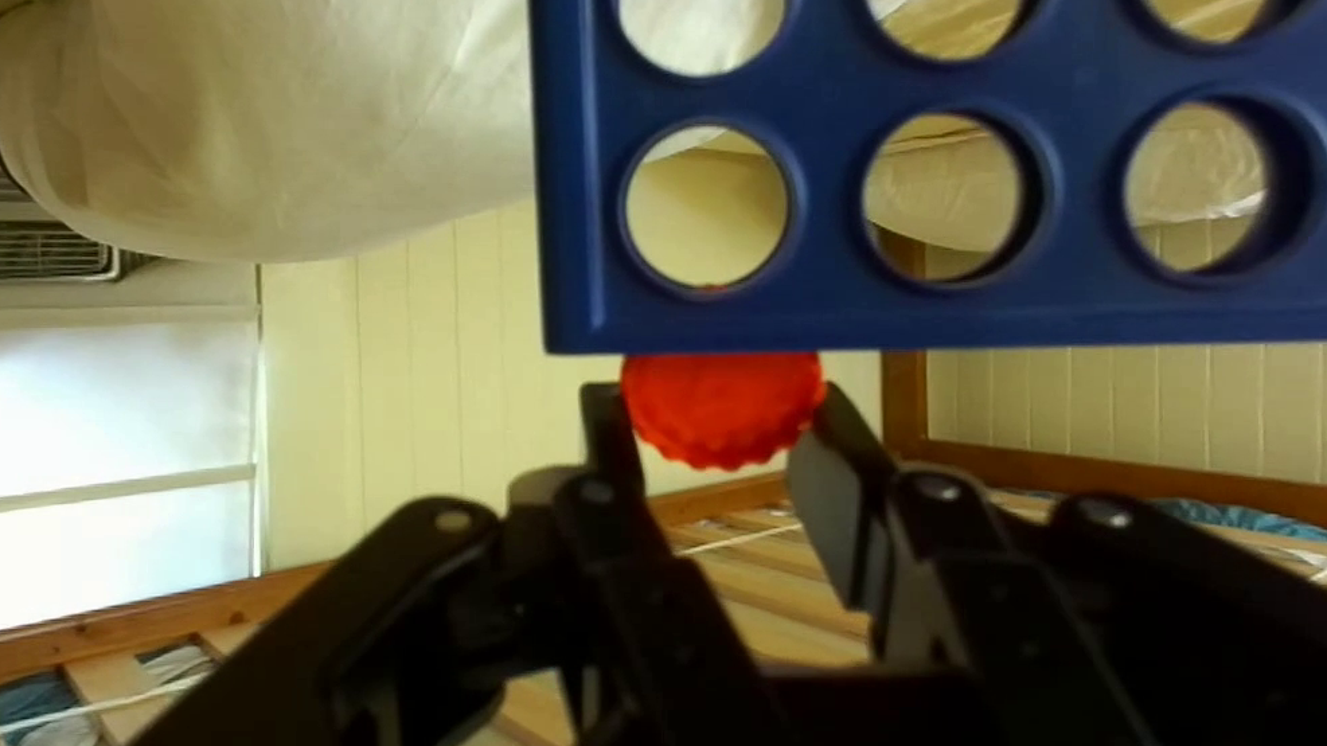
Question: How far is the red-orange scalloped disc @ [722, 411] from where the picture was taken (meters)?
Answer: 0.15

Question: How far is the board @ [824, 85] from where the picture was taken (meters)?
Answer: 0.14

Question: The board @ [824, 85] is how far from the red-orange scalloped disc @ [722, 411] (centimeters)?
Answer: 5

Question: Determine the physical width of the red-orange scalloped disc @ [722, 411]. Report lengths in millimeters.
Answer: 18

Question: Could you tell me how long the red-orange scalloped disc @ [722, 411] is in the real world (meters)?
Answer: 0.03

